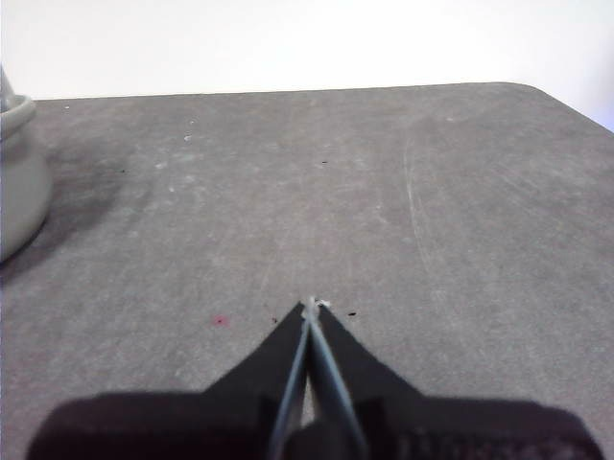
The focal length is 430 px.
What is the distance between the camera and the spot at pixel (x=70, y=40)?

Roughly 65.0cm.

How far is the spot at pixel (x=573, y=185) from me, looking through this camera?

Roughly 43.7cm.

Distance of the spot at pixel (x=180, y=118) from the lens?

Roughly 62.1cm.

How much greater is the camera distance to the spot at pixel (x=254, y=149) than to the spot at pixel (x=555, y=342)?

Roughly 25.3cm.

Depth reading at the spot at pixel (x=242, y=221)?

Roughly 39.3cm.

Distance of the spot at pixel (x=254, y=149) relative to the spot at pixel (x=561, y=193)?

Roughly 33.5cm.

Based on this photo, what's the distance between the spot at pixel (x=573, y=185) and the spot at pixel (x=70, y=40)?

Roughly 70.3cm.

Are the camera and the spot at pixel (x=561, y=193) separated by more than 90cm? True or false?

False.

